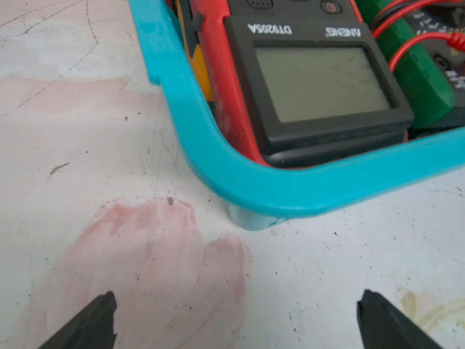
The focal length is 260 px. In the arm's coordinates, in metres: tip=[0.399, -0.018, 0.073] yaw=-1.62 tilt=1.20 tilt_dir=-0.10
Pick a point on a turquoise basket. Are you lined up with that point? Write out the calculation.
Turquoise basket: at (274, 186)
Where the gripper would land if it went straight down: (227, 339)
Offset right in the image ≈ 0.004 m
Offset up in the image ≈ 0.017 m
Image right, in the arm's axes = (cos(yaw), sin(yaw)) = (cos(-1.62), sin(-1.62)) = (-0.049, -0.999)
Image up, in the arm's axes = (-sin(yaw), cos(yaw)) = (0.999, -0.049)
Move = offset right × image right + offset up × image up = 0.004 × (-0.049, -0.999) + 0.017 × (0.999, -0.049) = (0.017, -0.005) m
Target = tip + move = (0.399, -0.018) + (0.017, -0.005) = (0.416, -0.023) m
Distance to move = √(0.017² + (-0.005)²) = 0.018 m
Lined up (within 0.02 m)? 0.018 < 0.02, so yes
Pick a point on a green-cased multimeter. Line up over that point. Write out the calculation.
Green-cased multimeter: at (429, 97)
Where the gripper would land if it went straight down: (227, 339)
Offset right in the image ≈ 0.086 m
Offset up in the image ≈ 0.077 m
Image right, in the arm's axes = (cos(yaw), sin(yaw)) = (cos(-1.62), sin(-1.62)) = (-0.049, -0.999)
Image up, in the arm's axes = (-sin(yaw), cos(yaw)) = (0.999, -0.049)
Move = offset right × image right + offset up × image up = 0.086 × (-0.049, -0.999) + 0.077 × (0.999, -0.049) = (0.073, -0.090) m
Target = tip + move = (0.399, -0.018) + (0.073, -0.090) = (0.472, -0.108) m
Distance to move = √(0.073² + (-0.090)²) = 0.116 m
Lined up to begin with (within 0.02 m)? 0.116 ≥ 0.02, so no
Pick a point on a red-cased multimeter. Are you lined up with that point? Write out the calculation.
Red-cased multimeter: at (313, 78)
Where the gripper would land if it went straight down: (227, 339)
Offset right in the image ≈ 0.027 m
Offset up in the image ≈ 0.070 m
Image right, in the arm's axes = (cos(yaw), sin(yaw)) = (cos(-1.62), sin(-1.62)) = (-0.049, -0.999)
Image up, in the arm's axes = (-sin(yaw), cos(yaw)) = (0.999, -0.049)
Move = offset right × image right + offset up × image up = 0.027 × (-0.049, -0.999) + 0.070 × (0.999, -0.049) = (0.069, -0.030) m
Target = tip + move = (0.399, -0.018) + (0.069, -0.030) = (0.468, -0.048) m
Distance to move = √(0.069² + (-0.030)²) = 0.075 m
Lined up (within 0.02 m)? 0.075 ≥ 0.02, so no
